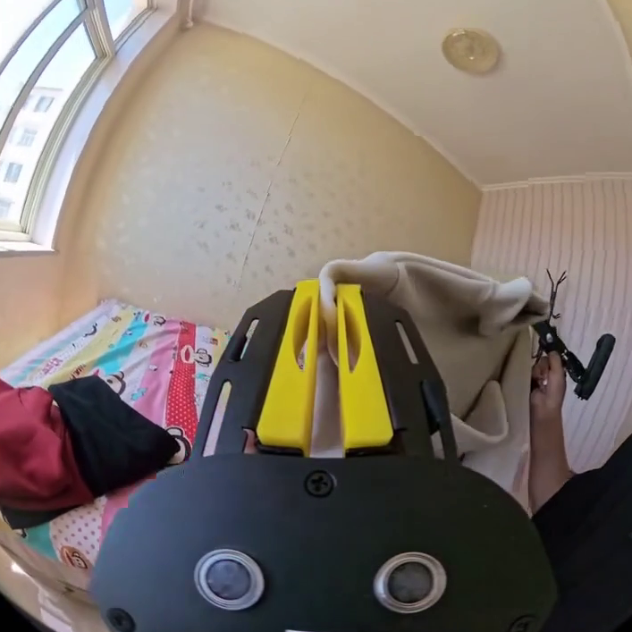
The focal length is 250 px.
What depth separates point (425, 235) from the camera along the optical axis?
233.9 centimetres

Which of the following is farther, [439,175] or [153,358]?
[439,175]

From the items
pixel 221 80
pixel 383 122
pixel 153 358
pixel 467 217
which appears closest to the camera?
pixel 153 358

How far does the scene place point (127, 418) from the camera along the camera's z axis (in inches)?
22.53

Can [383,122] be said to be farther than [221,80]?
Yes

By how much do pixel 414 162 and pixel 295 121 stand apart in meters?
1.250

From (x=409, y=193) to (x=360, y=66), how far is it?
1.289 m

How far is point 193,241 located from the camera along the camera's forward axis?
1.686 meters

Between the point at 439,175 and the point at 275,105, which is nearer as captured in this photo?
the point at 275,105

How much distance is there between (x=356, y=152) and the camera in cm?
189.5

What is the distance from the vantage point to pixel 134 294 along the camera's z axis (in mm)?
1621

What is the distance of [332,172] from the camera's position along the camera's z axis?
1.877 meters

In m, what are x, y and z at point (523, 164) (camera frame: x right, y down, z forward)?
(2.223, -1.557, 1.804)

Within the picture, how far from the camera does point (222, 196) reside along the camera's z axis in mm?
1668

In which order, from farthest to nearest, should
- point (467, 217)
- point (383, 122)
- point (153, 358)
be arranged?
1. point (467, 217)
2. point (383, 122)
3. point (153, 358)

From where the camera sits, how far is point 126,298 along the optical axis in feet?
5.267

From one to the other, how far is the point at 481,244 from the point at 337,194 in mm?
1931

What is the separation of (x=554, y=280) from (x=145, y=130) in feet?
12.735

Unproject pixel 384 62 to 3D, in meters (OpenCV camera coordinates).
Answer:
(0.534, -2.027, 1.321)

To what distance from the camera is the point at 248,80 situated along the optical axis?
1.443m

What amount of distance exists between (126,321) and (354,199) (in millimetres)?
1968

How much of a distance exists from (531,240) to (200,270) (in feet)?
10.555

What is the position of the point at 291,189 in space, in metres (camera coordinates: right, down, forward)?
(-0.200, -0.988, 1.817)
